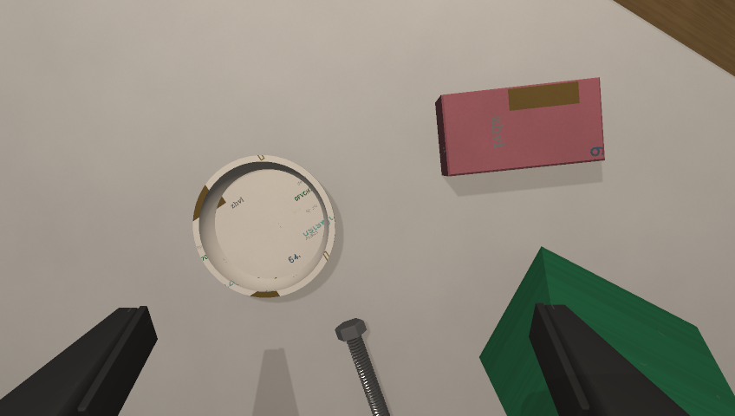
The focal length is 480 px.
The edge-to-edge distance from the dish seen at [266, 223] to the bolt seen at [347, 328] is 2.6 centimeters.
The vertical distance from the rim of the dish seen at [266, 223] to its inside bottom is 1.1 centimeters.
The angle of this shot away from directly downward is 6°.
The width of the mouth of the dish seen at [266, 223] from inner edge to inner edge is 5.9 centimeters.
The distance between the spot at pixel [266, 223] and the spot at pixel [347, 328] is 6.2 centimeters.
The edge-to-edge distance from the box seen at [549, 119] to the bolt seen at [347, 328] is 7.7 centimeters.
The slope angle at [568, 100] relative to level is 0°.
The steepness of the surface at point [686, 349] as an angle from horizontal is 65°.
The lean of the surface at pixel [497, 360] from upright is 0°.
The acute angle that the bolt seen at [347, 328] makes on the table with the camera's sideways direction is 71°.
